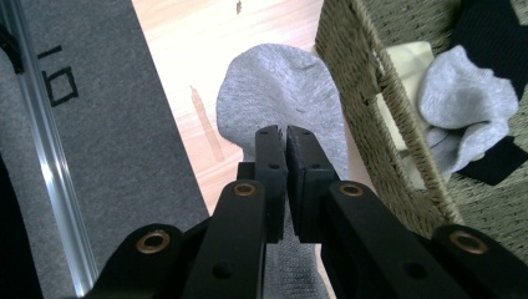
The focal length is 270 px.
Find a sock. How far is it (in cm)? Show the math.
Location: (470, 111)
Edges: (431, 64), (490, 146)
Apparent size = sqrt((490 - 431)^2 + (146 - 64)^2) = 101 px
Actual size: about 8.4 cm
Distance from the camera = focal length * actual size / apparent size = 270 * 8.4 / 101 = 22.5 cm
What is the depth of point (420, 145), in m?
0.165
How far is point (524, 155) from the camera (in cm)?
23.3
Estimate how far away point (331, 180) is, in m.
0.083
